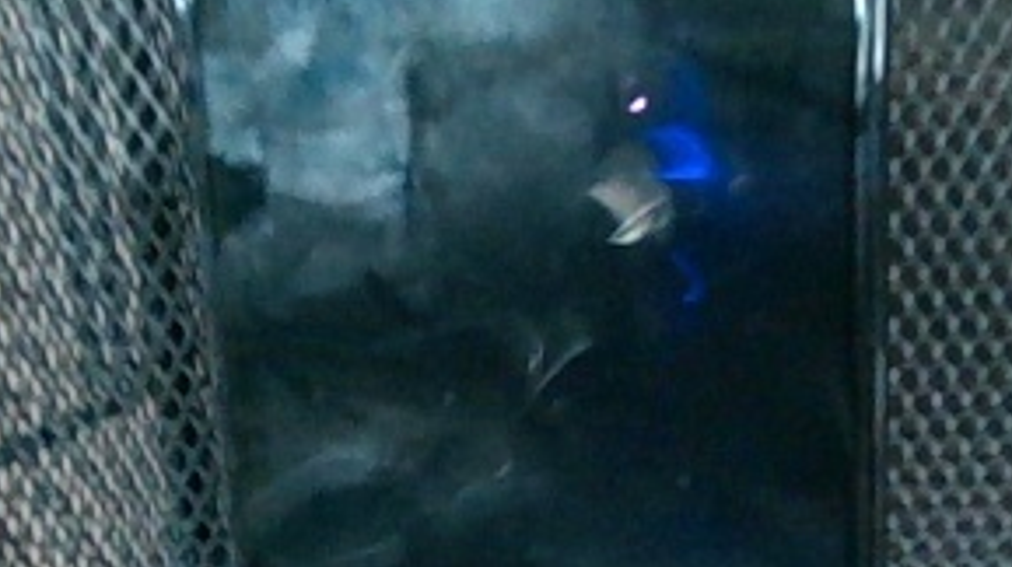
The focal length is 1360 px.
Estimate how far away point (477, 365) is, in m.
0.14
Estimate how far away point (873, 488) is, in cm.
14.5
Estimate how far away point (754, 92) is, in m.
0.13
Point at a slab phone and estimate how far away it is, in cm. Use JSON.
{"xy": [541, 523], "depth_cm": 14.6}
